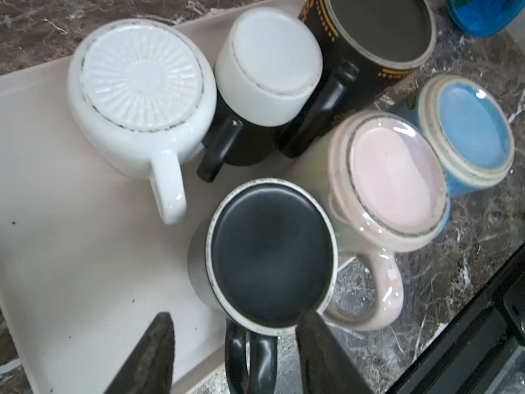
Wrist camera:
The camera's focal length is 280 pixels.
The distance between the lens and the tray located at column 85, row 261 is 21.6 centimeters.
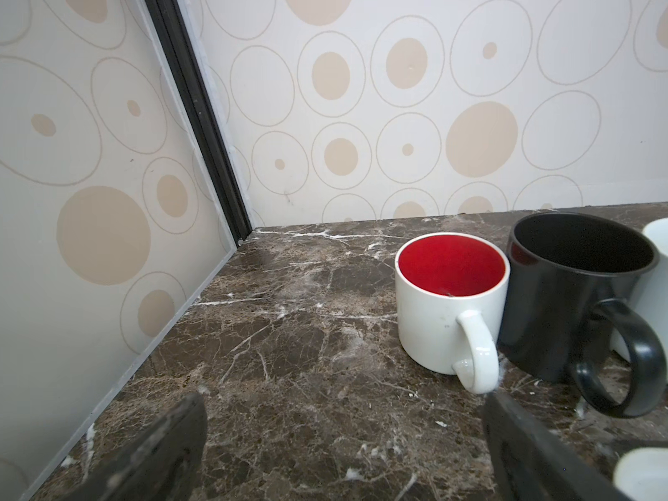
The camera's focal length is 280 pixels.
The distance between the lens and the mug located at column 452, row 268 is 25.8 centimeters.
